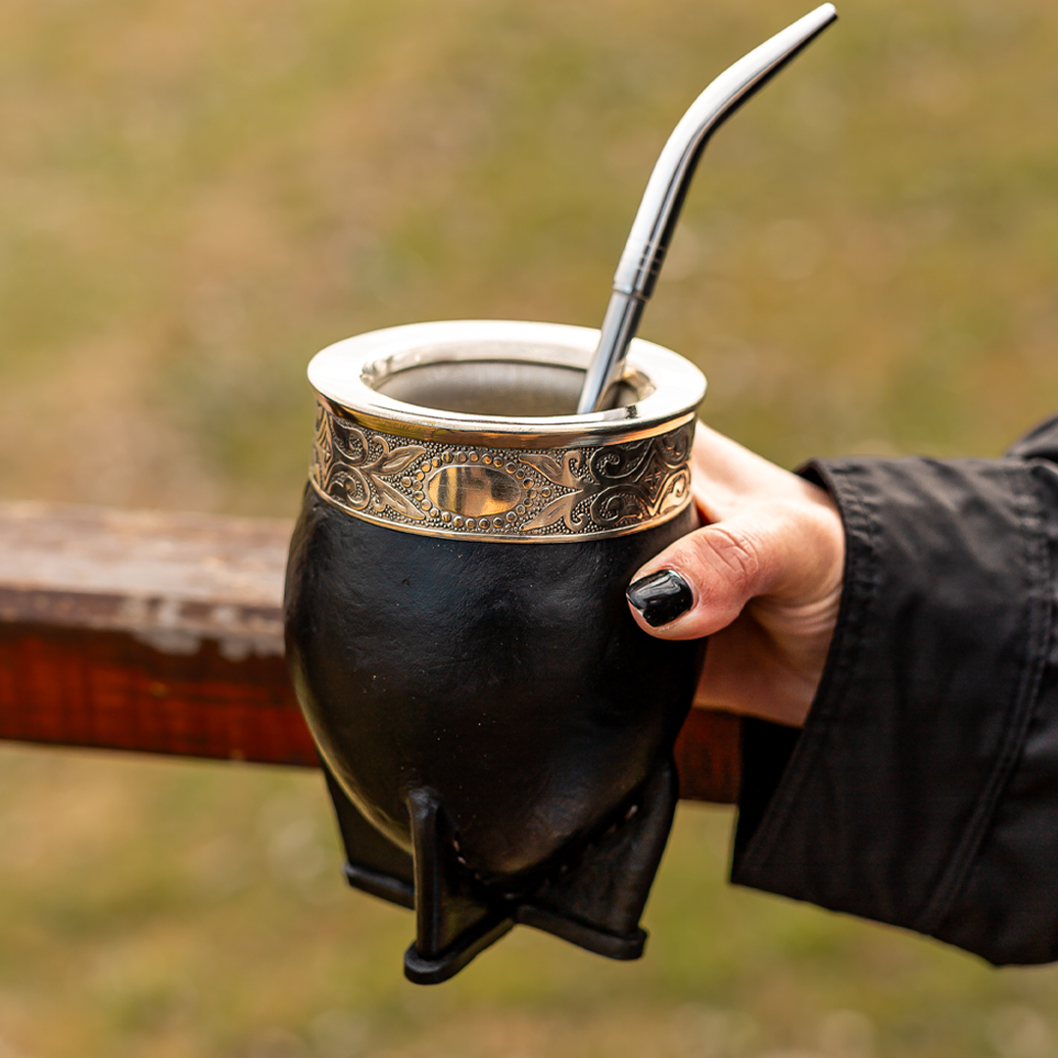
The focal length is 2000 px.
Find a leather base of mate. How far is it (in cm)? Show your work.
Location: (540, 900)
Edge pixels: (353, 885), (653, 872)
Size in the image = sqrt((653 - 353)^2 + (885 - 872)^2) = 300 px
Real size ≈ 6.7 cm
Distance from the camera = focal length * real size / size in the image = 2000 * 6.7 / 300 = 44.7 cm
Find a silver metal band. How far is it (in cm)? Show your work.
Location: (500, 483)
Edge pixels: (309, 476), (690, 492)
Size in the image = sqrt((690 - 309)^2 + (492 - 476)^2) = 381 px
Real size ≈ 7.7 cm
Distance from the camera = focal length * real size / size in the image = 2000 * 7.7 / 381 = 40.4 cm
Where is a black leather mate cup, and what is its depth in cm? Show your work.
Location: (491, 627)
Edge pixels: (480, 320), (502, 935)
Size in the image = sqrt((502 - 480)^2 + (935 - 320)^2) = 615 px
Real size ≈ 12.7 cm
Distance from the camera = focal length * real size / size in the image = 2000 * 12.7 / 615 = 41.3 cm
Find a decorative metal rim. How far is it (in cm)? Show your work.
Location: (514, 345)
Edge pixels: (312, 370), (701, 393)
Size in the image = sqrt((701 - 312)^2 + (393 - 370)^2) = 390 px
Real size ≈ 8.4 cm
Distance from the camera = focal length * real size / size in the image = 2000 * 8.4 / 390 = 43.1 cm
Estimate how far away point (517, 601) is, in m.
0.403
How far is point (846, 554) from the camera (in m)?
0.466
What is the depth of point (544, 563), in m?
0.404
